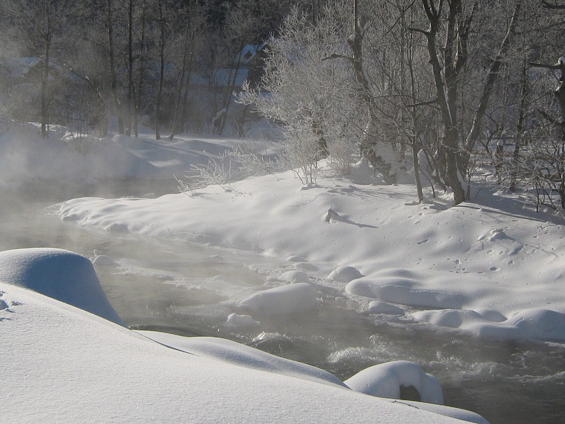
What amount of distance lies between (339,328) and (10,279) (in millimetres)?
4063

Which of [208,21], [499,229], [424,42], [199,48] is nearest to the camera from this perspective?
[499,229]

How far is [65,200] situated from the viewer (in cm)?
1748

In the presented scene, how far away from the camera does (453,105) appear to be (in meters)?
11.1

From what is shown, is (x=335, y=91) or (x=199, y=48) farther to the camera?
(x=199, y=48)

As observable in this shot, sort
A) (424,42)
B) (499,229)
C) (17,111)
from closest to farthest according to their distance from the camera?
(499,229), (424,42), (17,111)

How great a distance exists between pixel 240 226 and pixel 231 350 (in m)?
7.32

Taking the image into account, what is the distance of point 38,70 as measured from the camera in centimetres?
2405

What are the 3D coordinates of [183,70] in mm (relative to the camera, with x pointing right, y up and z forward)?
(-4575, 6506, 29981)

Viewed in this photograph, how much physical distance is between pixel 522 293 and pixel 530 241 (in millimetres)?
1204

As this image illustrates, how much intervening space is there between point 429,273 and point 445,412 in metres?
4.95

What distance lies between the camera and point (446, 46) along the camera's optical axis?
1110 cm

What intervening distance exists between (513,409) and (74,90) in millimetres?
26337

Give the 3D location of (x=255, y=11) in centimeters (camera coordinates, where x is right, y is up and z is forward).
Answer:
(-150, 1125, 3635)

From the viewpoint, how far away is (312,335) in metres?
7.87

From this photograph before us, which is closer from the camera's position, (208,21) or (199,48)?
(199,48)

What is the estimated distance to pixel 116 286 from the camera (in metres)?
9.62

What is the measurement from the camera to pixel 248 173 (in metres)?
16.3

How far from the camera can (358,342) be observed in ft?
25.1

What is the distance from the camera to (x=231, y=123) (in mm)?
35852

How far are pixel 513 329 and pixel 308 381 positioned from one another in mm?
4439

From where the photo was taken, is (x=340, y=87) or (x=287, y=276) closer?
(x=287, y=276)

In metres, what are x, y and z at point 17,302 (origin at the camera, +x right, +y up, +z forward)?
(-1.63, -0.55, 4.08)
